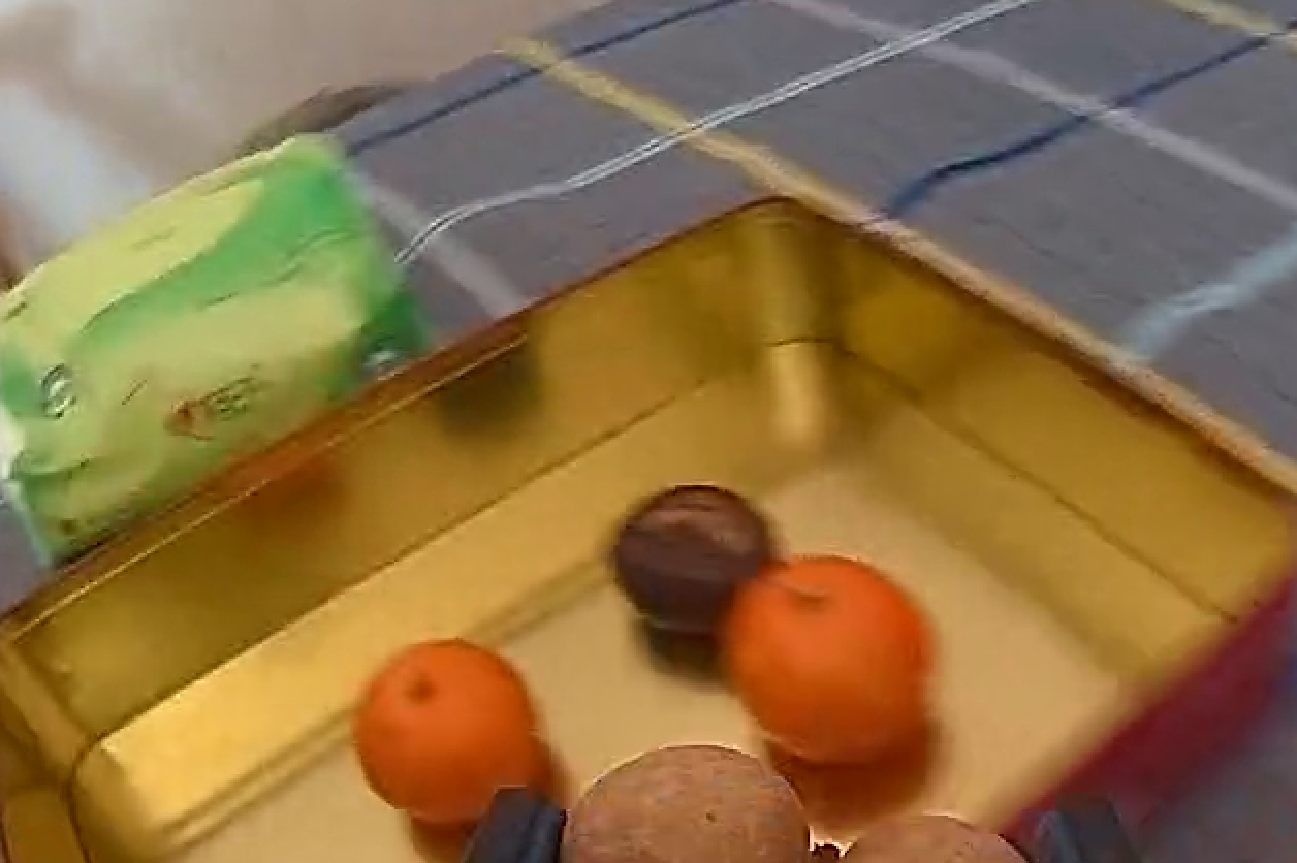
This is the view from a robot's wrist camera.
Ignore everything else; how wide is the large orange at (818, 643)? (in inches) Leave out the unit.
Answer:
1.6
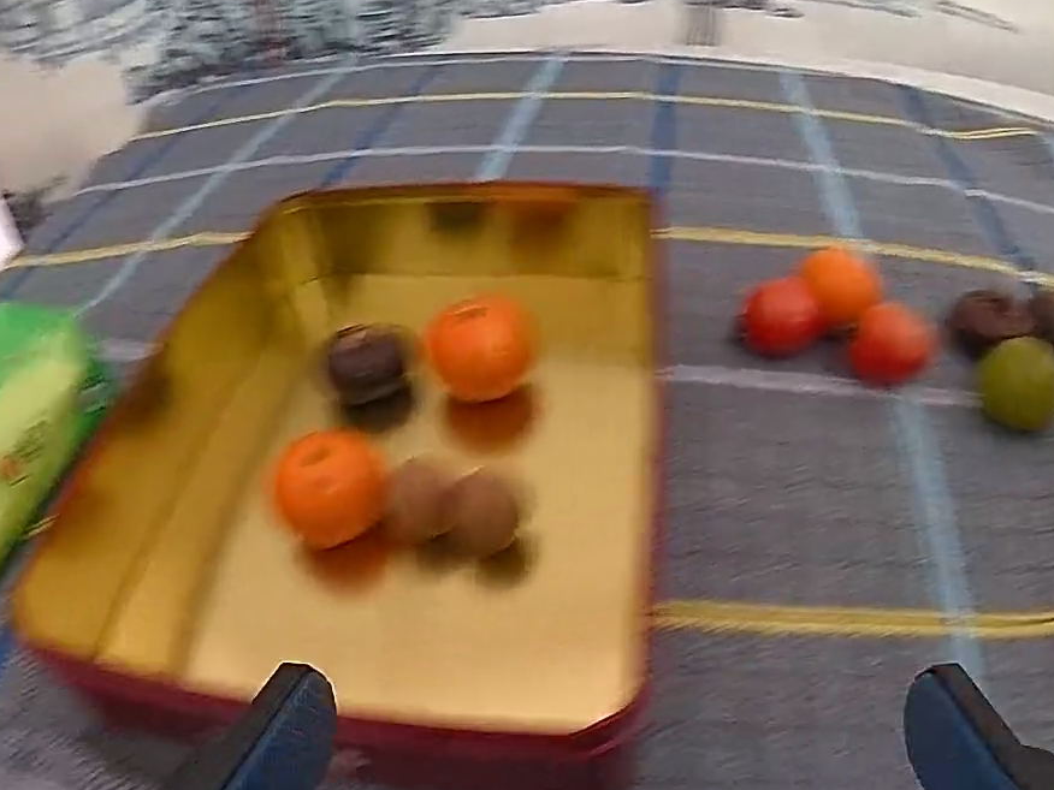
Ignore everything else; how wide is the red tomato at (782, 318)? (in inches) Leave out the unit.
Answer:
1.3
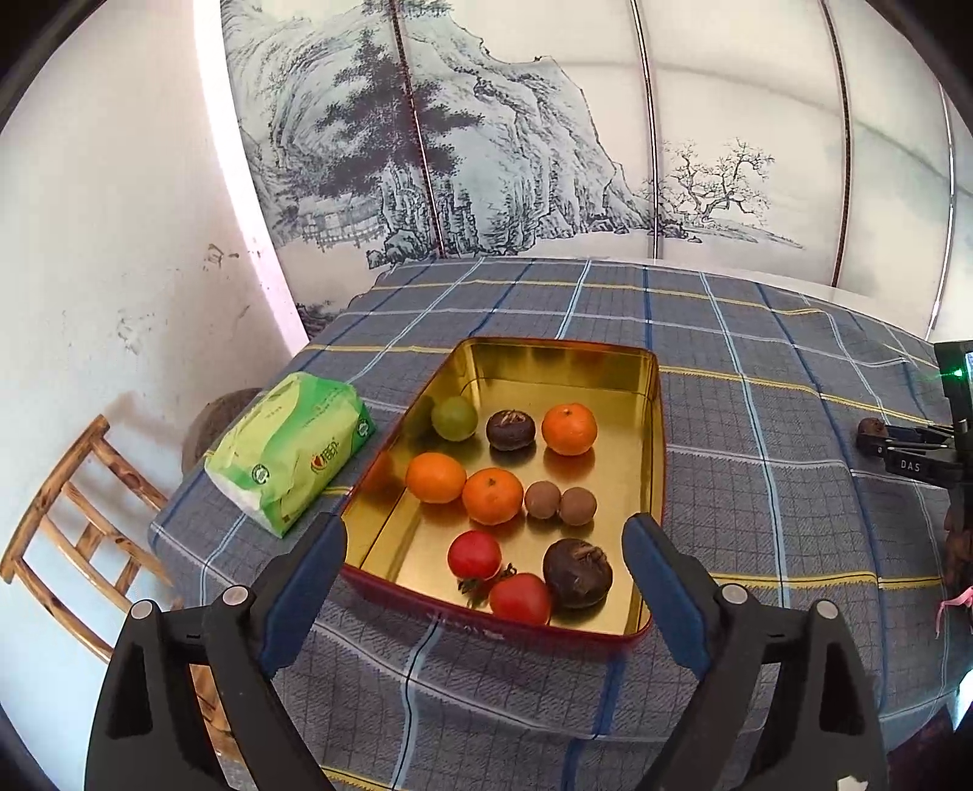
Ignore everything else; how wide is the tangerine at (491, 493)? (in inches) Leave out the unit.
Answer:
1.5
